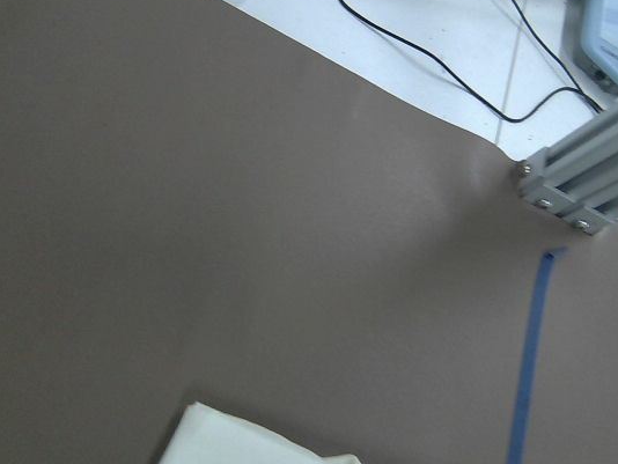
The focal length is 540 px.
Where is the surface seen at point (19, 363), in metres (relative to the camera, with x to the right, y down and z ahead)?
(-0.121, 0.055, 0.231)

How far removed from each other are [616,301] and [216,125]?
0.953 feet

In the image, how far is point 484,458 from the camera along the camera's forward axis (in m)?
0.29

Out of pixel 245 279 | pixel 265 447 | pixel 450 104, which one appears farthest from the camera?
pixel 450 104

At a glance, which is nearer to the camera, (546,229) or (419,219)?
(419,219)

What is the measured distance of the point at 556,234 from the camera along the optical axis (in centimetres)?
36.3

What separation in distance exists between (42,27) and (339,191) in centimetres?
18.2

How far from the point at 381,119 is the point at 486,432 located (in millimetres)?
198

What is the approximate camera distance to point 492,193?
0.36 m

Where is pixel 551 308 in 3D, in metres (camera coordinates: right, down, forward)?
(0.156, 0.049, 0.341)

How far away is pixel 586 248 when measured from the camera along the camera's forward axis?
369mm

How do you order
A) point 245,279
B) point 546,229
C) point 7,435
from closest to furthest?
point 7,435, point 245,279, point 546,229

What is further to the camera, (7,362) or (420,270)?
(420,270)

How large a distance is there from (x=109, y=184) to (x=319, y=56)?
0.523ft

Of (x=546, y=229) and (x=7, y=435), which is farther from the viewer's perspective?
(x=546, y=229)

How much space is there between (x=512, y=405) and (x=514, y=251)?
0.321 feet

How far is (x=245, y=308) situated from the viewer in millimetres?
273

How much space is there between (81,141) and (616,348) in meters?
0.35

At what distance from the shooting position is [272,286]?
0.28 m

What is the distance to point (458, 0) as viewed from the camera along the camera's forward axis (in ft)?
1.93

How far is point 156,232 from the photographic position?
10.68 inches

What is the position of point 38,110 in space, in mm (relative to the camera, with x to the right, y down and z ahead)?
(-134, -61, 273)

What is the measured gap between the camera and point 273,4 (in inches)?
19.23
